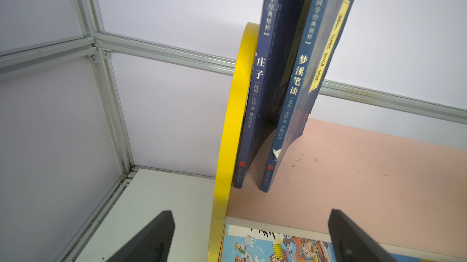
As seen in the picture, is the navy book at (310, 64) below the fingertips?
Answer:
No
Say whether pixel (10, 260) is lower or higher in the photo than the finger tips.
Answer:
Lower
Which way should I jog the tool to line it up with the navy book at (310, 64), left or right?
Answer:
Right
